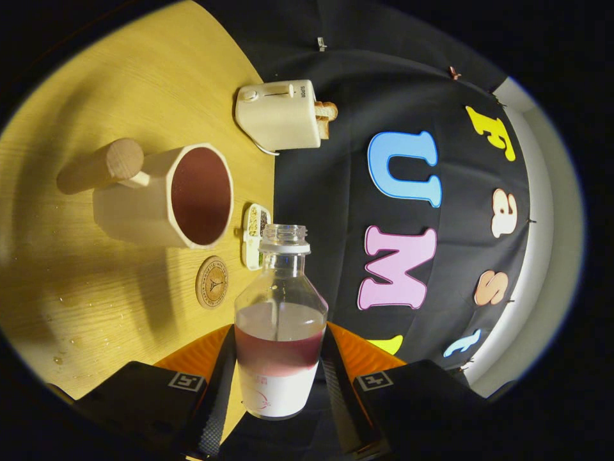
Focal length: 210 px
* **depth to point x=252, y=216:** 14.2 inches
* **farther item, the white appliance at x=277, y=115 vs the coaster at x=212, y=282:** the white appliance
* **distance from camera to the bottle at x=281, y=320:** 4.0 inches
